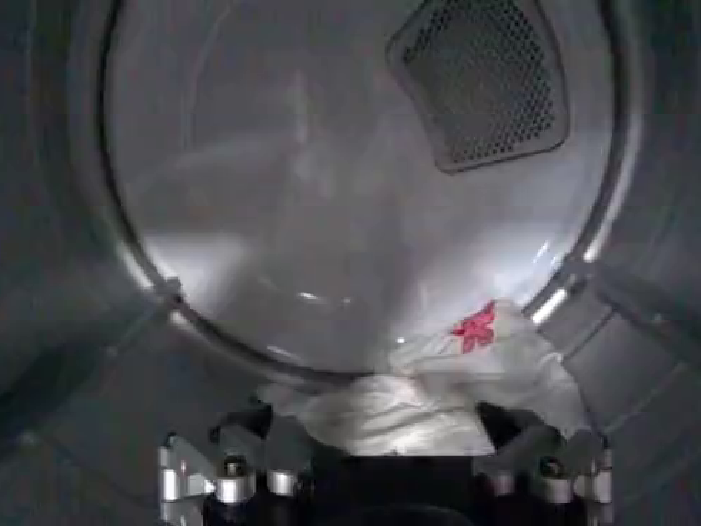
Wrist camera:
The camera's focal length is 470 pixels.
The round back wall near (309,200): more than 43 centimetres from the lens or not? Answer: Yep
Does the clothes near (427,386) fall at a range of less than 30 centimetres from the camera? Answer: Nope
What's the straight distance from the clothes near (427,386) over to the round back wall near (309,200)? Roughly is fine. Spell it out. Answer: Twenty-six centimetres
